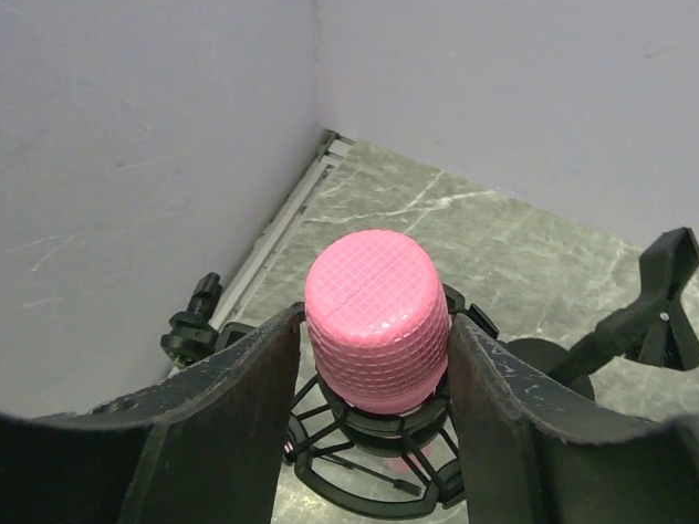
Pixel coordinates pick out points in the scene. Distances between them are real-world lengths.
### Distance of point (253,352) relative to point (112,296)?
A string stretched from point (112,296) to point (253,352) would measure 308 mm.

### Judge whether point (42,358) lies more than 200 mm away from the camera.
yes

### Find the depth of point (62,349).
The distance between the lens and point (62,349) is 348 mm.

